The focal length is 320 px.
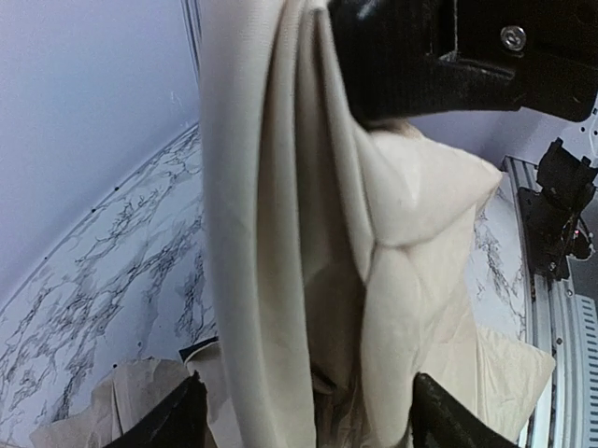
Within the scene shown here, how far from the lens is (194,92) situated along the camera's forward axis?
71.7 cm

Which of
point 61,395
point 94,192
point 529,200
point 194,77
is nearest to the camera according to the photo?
point 61,395

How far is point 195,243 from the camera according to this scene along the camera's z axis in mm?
431

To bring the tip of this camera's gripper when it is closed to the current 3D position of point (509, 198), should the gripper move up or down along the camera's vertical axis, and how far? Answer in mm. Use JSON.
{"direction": "up", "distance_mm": 109}

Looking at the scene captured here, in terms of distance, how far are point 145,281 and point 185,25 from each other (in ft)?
1.976

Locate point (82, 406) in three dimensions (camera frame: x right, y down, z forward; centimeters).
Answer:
(-25.2, 19.9, 25.7)

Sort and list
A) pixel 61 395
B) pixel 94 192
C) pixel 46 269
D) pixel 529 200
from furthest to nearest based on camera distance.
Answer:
pixel 94 192, pixel 529 200, pixel 46 269, pixel 61 395

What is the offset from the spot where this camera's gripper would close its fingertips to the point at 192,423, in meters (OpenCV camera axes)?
(-0.036, 0.007, -0.012)

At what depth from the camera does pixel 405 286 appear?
74mm

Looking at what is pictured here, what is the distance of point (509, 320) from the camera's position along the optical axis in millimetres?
310

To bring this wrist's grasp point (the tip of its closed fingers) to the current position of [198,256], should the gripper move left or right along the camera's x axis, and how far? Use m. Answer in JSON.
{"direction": "left", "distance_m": 0.146}

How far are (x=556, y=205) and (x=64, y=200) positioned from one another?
81.5cm

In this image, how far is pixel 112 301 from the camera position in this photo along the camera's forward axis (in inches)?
14.20

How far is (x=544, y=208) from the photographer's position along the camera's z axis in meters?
0.374

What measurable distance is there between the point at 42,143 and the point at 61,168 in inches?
2.45

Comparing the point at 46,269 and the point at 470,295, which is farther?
the point at 46,269

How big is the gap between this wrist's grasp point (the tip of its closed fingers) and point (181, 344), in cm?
27.6

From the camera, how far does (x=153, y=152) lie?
63.5cm

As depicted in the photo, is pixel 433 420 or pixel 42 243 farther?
pixel 42 243

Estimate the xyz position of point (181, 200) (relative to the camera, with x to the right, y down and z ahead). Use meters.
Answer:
(-0.207, -0.051, 0.502)

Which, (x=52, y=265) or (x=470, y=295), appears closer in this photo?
(x=470, y=295)

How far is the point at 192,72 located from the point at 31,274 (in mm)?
581

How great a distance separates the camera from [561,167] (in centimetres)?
31.4

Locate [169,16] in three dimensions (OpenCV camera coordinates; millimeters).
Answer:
(-305, -483, 553)

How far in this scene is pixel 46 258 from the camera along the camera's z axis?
1.394ft

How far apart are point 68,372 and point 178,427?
1.156 ft

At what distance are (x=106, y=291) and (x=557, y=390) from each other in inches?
22.78
